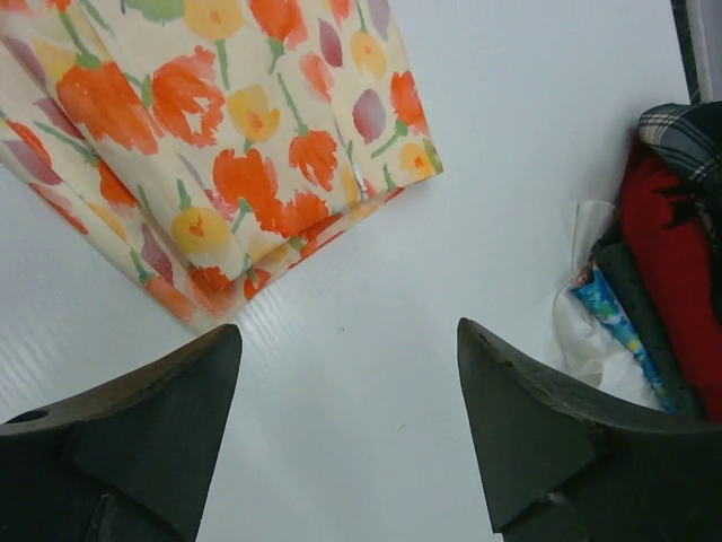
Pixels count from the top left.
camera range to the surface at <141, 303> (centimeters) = 23.3
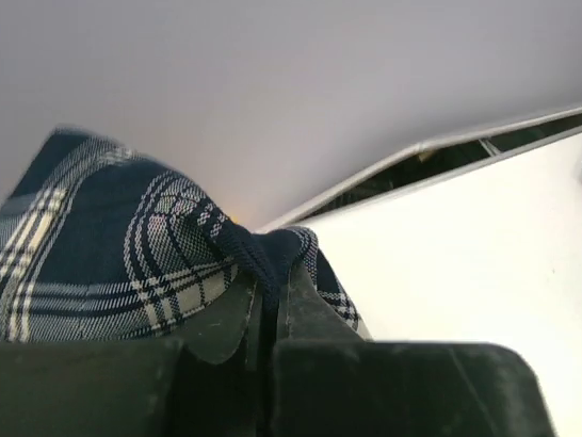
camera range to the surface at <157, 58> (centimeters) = 36.9
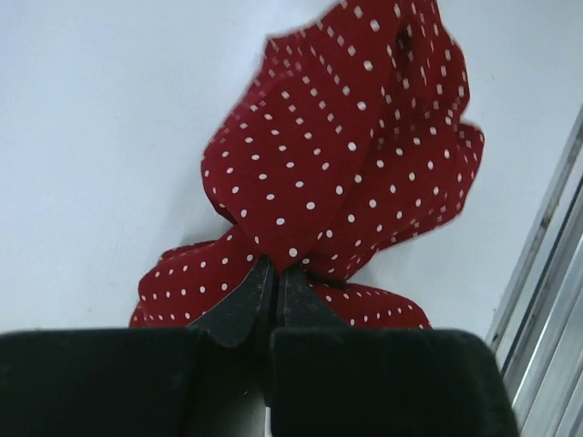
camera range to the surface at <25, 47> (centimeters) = 26.4
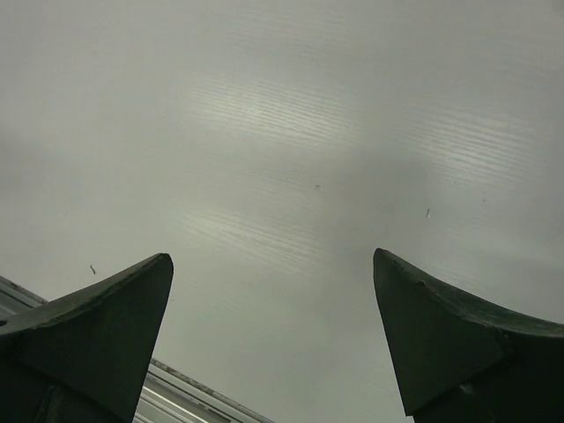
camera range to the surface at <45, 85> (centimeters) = 39.8
